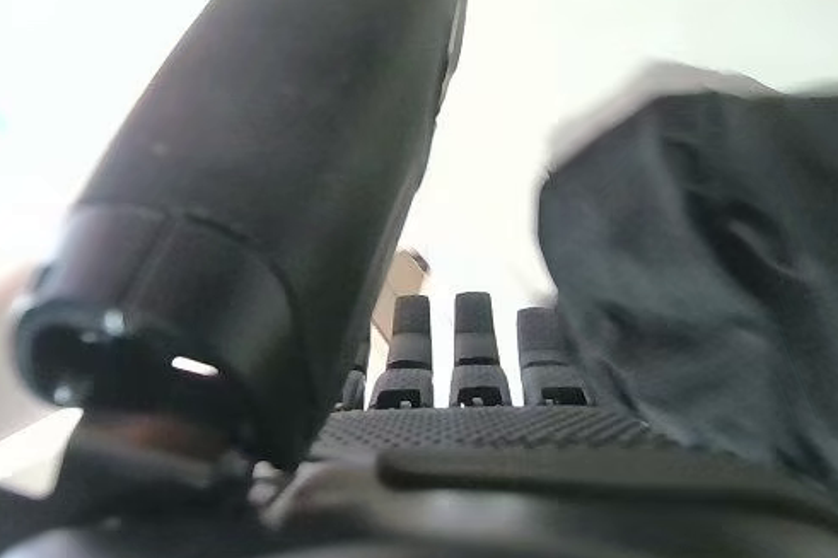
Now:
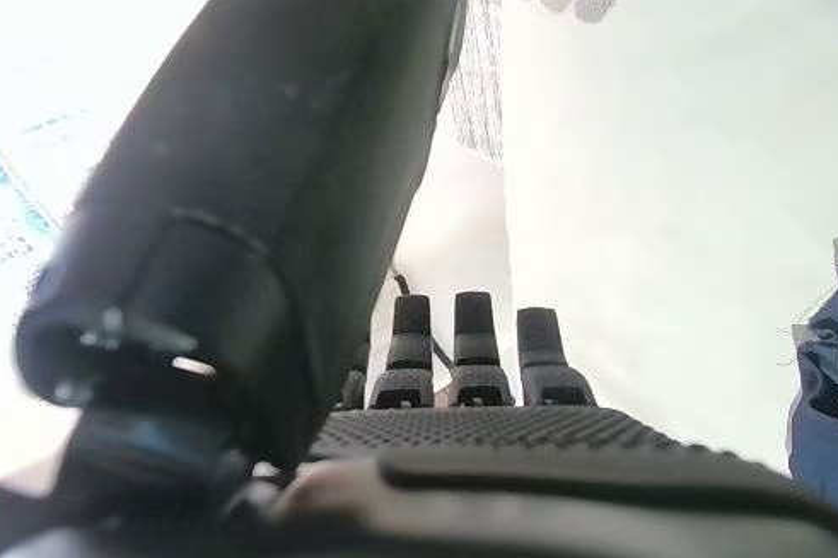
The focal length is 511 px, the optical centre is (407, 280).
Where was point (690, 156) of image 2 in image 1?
[584, 54]
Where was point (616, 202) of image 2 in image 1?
[524, 91]
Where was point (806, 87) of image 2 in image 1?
[674, 3]
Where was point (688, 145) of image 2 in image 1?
[584, 44]
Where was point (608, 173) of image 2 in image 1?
[520, 62]
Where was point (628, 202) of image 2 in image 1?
[533, 92]
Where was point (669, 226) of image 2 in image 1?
[561, 118]
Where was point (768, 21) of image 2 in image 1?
out of view
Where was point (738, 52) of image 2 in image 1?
out of view
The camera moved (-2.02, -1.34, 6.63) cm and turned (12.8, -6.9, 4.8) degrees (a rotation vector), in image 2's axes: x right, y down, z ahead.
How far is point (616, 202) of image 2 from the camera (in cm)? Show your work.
Match in image 1: (524, 91)
Lens distortion: small
With the camera's turn undone = (524, 91) rotated by (-12.8, 6.9, -4.8) degrees = (571, 198)
Shift in x = 571 - 616 = -45 px
Pixels from centre = 571 - 407 = 164 px
Depth = (focal length * move right - pixels from centre * move ahead) / shift = (511 * (-2.02) - 164 * 6.63) / (-45) = (-1032.22 - 1087.32) / (-45) = -2119.54 / (-45) = 47.1 cm
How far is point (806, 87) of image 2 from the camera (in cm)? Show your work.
Match in image 1: (674, 3)
Lens distortion: small
With the camera's turn undone = (674, 3) rotated by (-12.8, 6.9, -4.8) degrees = (708, 101)
Shift in x = 708 - 806 = -98 px
Pixels from centre = 708 - 407 = 301 px
Depth = (focal length * move right - pixels from centre * move ahead) / shift = (511 * (-2.02) - 301 * 6.63) / (-98) = (-1032.22 - 1995.63) / (-98) = -3027.85 / (-98) = 30.9 cm
